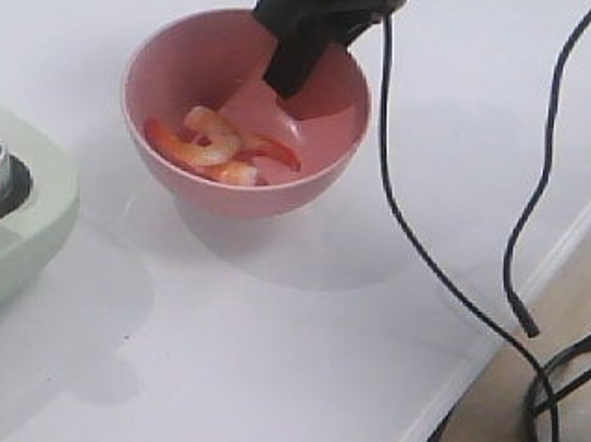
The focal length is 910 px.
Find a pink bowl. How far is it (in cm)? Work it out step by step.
Location: (207, 60)
Edge pixels: (128, 71), (349, 159)
Span in pixels = √((349 − 128)² + (159 − 71)²) = 238 px
True span ≈ 13.5 cm
Depth = focal length × true span / span in pixels = 910 × 13.5 / 238 = 51.6 cm
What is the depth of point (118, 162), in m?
0.539
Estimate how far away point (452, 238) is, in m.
0.539
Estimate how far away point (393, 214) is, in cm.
54.4
